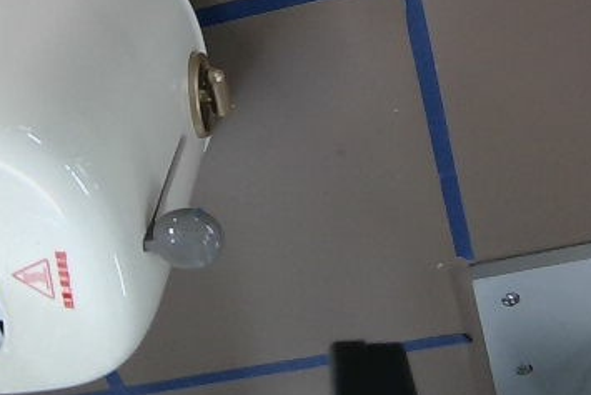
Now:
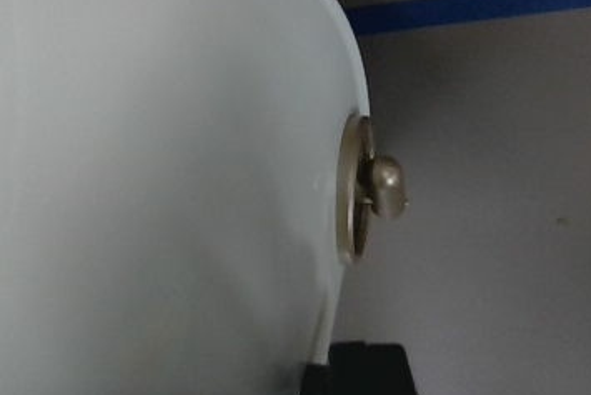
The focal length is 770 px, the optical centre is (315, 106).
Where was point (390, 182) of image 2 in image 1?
[218, 80]
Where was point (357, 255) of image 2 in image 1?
[206, 130]
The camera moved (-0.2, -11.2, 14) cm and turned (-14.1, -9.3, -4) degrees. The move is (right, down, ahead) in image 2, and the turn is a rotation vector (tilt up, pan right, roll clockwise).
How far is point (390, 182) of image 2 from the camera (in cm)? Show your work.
In image 1: (218, 80)
Lens distortion: small
Corrected for the turn = (218, 80) rotated by (14.1, 9.3, 4) degrees = (352, -117)
Parallax in y = -117 − 182 = -299 px
Pixels from centre = -117 − 106 = -223 px
Depth = (focal length × move down − pixels from centre × move ahead) / parallax = (770 × (-11.2) − (-223) × 14) / (-299) = (-8624 − (-3122)) / (-299) = -5502 / (-299) = 18.4 cm
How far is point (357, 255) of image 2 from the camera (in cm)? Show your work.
In image 1: (206, 130)
Lens distortion: small
Corrected for the turn = (206, 130) rotated by (14.1, 9.3, 4) degrees = (336, -65)
Parallax in y = -65 − 255 = -320 px
Pixels from centre = -65 − 106 = -171 px
Depth = (focal length × move down − pixels from centre × move ahead) / parallax = (770 × (-11.2) − (-171) × 14) / (-320) = (-8624 − (-2394)) / (-320) = -6230 / (-320) = 19.5 cm
